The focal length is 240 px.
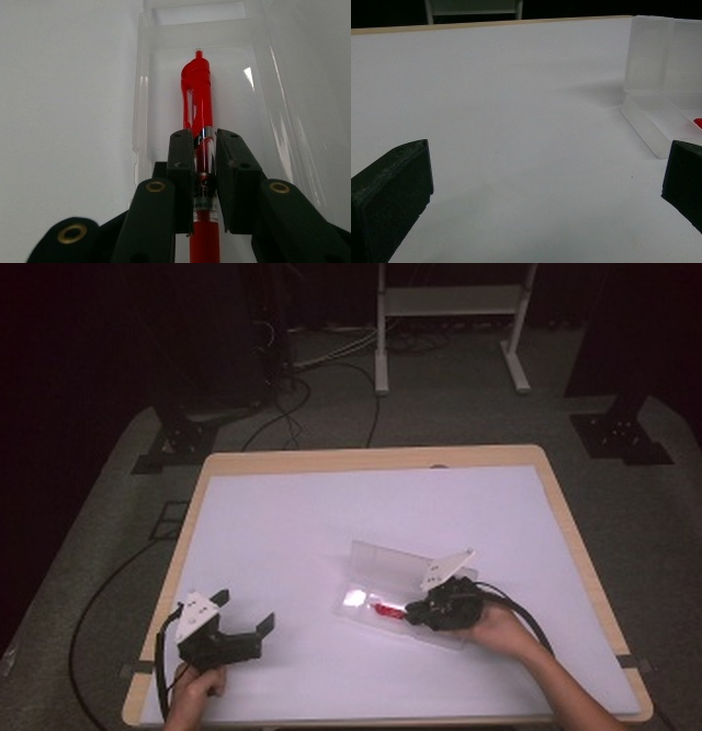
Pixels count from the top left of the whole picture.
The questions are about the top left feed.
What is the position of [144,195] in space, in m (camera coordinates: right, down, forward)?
(-0.008, 0.017, 0.064)

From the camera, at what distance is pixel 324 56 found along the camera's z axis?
0.142 metres

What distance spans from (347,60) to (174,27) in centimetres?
11.0

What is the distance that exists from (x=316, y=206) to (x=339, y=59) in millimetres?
90

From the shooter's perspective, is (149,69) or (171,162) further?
(149,69)

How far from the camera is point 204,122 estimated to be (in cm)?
9.7

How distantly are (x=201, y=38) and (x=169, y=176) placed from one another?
11.4 cm

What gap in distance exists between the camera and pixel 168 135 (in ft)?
0.426

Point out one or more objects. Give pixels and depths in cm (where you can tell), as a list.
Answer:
- clear plastic case [270,110]
- red pen [199,103]: 10.2 cm

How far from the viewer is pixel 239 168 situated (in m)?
0.070

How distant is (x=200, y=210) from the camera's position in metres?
0.083

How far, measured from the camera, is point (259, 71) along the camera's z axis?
14.1cm

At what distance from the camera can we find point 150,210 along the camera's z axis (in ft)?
0.192

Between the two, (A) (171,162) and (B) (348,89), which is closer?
(A) (171,162)

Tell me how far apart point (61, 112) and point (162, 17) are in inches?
3.73

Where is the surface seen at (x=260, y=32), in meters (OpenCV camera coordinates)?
(0.056, -0.065, 0.154)

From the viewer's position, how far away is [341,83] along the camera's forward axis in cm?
13.3

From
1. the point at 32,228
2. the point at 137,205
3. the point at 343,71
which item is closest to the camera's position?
the point at 137,205
